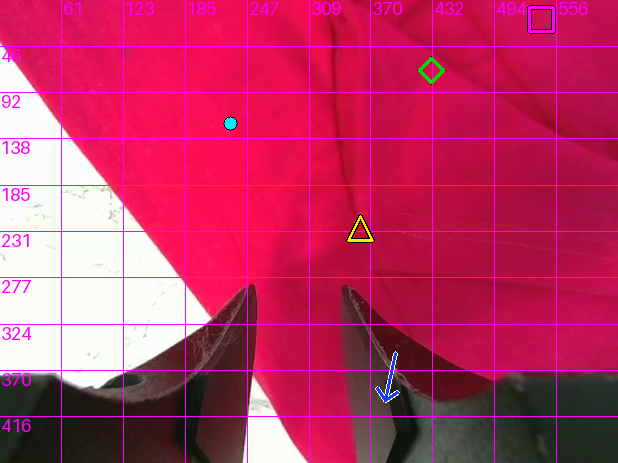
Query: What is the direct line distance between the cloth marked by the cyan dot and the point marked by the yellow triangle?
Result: approx 6.4 cm
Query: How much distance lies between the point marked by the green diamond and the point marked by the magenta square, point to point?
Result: The distance is about 3.9 cm.
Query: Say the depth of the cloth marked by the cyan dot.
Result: About 16.1 cm from the camera.
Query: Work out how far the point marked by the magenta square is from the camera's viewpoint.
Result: 14.7 cm or so.
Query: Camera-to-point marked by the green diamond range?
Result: It's roughly 15.3 cm from the lens.
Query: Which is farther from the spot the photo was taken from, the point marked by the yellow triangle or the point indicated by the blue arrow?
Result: Looks like the point marked by the yellow triangle.
